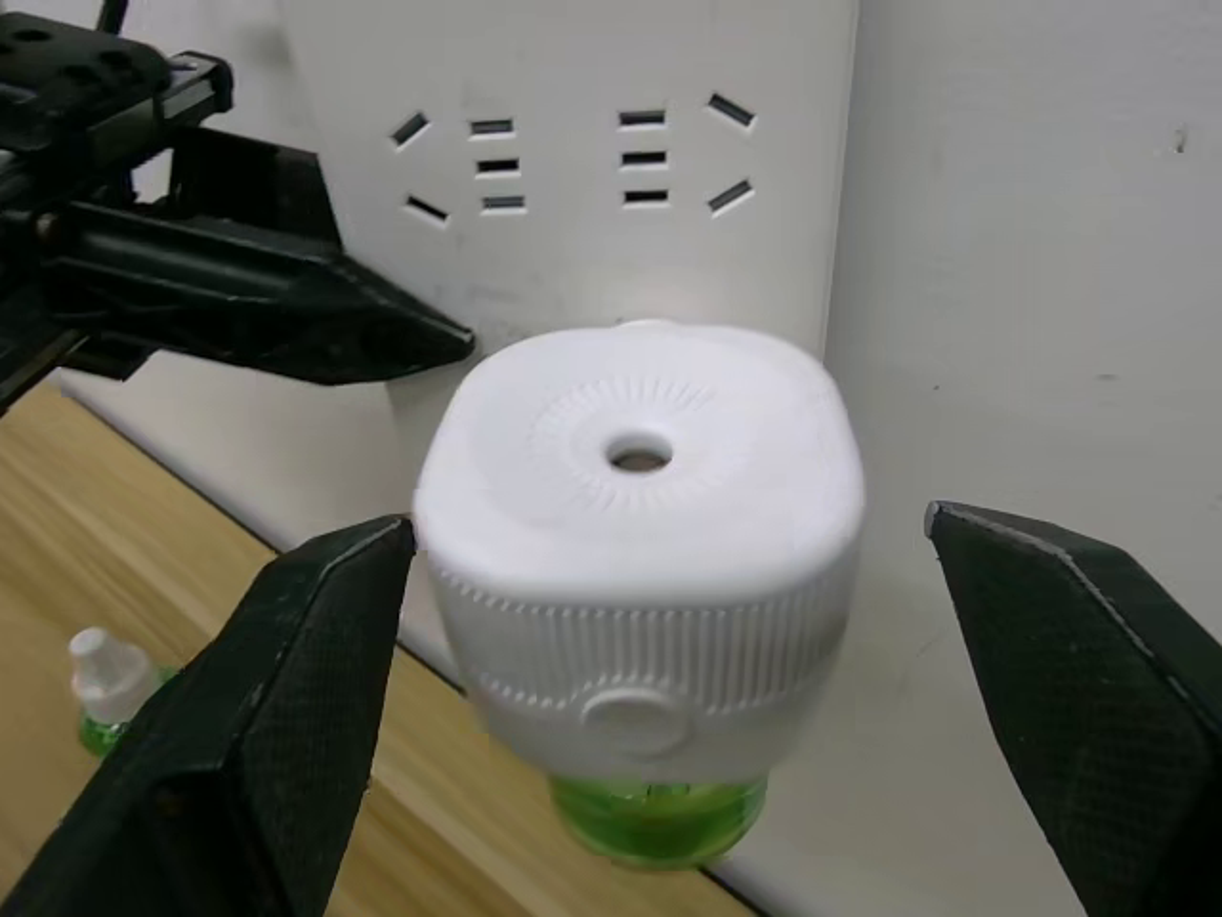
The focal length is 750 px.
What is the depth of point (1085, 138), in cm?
12.8
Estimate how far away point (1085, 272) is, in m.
0.14
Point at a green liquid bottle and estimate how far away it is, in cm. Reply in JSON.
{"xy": [659, 816], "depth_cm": 11.9}
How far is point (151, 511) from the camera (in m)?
0.46
